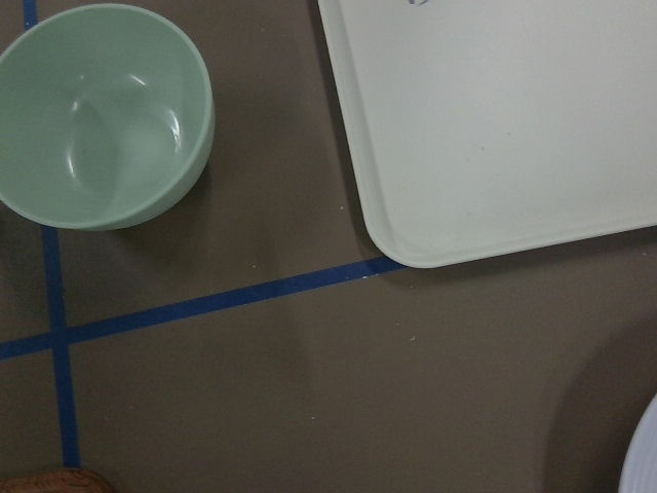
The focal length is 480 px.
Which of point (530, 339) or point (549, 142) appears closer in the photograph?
point (530, 339)

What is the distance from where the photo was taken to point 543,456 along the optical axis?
25.9 cm

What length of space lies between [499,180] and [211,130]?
17.3cm

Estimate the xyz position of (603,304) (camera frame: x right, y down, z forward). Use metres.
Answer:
(0.158, 0.032, 0.274)

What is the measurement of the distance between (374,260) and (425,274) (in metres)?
0.032

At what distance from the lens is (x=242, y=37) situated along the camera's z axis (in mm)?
327

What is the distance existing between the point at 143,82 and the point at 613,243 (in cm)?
30.7

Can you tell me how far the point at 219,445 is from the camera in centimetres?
27.2

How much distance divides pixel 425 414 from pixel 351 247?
0.105 m

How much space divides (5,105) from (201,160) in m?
0.123

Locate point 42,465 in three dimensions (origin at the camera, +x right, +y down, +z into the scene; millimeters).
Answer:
(-167, 127, 276)

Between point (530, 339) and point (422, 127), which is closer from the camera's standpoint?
point (530, 339)

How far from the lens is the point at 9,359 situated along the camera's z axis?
0.953 feet

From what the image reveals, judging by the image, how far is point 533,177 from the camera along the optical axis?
0.953 feet

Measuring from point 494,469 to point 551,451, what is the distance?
0.108ft

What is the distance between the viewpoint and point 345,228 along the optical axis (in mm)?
294

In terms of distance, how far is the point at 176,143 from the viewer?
306 millimetres

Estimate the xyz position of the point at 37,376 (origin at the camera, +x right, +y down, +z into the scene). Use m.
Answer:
(-0.176, 0.077, 0.287)

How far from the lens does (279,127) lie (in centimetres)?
31.1

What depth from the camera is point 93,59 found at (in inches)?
11.58
